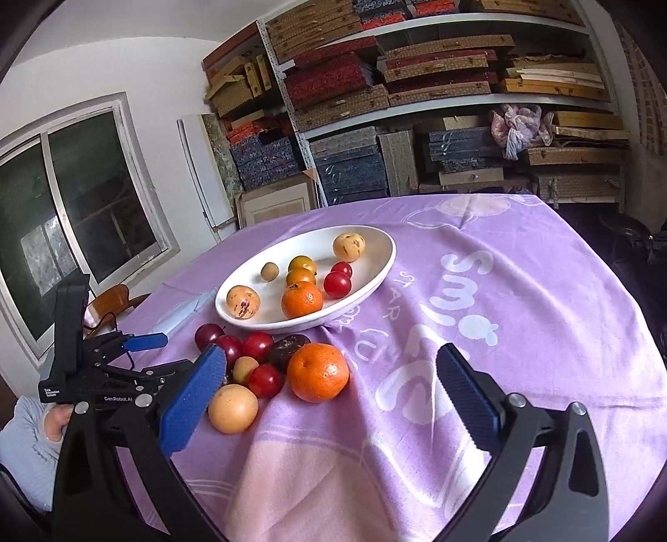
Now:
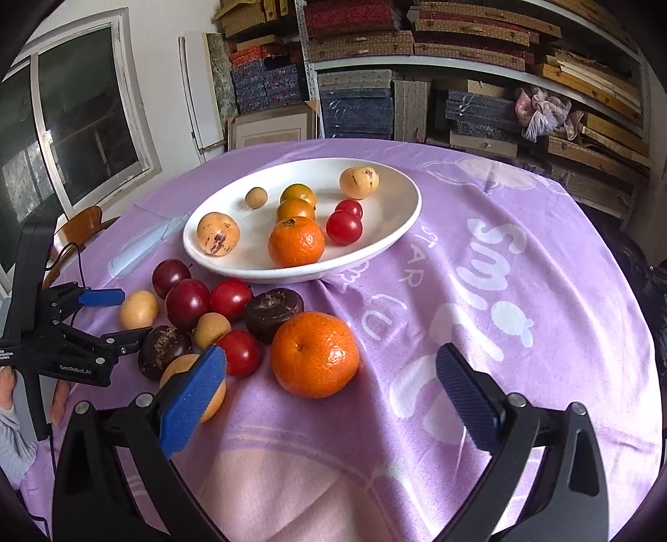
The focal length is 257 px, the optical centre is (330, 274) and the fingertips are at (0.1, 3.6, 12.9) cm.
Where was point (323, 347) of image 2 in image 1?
[321, 362]
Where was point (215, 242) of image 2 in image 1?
[242, 308]
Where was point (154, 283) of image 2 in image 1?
[196, 342]
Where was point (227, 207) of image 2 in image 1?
[247, 281]
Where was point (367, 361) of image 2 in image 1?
[357, 374]
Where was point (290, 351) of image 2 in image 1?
[298, 368]
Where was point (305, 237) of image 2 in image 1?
[306, 295]
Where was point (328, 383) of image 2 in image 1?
[326, 386]
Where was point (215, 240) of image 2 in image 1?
[242, 306]
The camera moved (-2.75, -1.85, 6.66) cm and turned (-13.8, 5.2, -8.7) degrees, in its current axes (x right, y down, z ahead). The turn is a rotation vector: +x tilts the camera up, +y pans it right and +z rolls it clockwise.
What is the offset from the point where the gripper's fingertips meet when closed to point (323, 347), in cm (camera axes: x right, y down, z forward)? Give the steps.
In image 1: (321, 362)
Lens distortion: too large to triangulate
Estimated depth ≈ 12.1 cm
Right of the camera ≈ -0.3 cm
Down from the camera ≈ 3.6 cm
From the fingertips = (right, down, depth) - fingertips = (-0.3, 3.6, 12.1) - (0.1, 3.6, 12.9) = (-0.4, 0.0, -0.8) cm
Is that point where the fingertips would close? yes
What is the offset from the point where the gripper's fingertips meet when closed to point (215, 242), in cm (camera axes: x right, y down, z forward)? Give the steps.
In image 1: (242, 308)
Lens distortion: too large to triangulate
Estimated depth ≈ 21.7 cm
Right of the camera ≈ -10.5 cm
Down from the camera ≈ -2.9 cm
From the fingertips = (right, down, depth) - fingertips = (-10.5, -2.9, 21.7) - (0.1, 3.6, 12.9) = (-10.6, -6.5, 8.8) cm
Is that point where the fingertips would close? no
